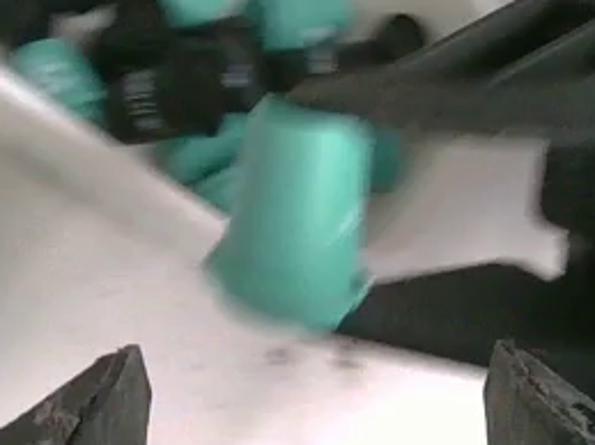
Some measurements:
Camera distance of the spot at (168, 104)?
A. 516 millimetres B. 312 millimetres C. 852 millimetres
B.
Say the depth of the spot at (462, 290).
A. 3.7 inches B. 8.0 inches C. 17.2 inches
B.
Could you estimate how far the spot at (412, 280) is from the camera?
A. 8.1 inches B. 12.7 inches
A.
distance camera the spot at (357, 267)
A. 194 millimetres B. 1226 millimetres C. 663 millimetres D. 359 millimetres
A.
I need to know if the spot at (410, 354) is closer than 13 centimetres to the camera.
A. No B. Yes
A.
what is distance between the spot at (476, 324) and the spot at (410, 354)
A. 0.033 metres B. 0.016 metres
B.
